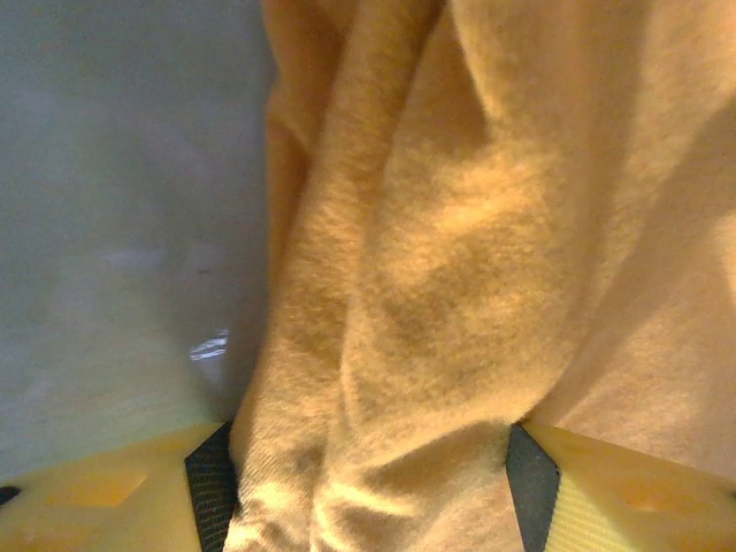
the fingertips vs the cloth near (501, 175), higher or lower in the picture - lower
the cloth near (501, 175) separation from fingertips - 5.6 centimetres
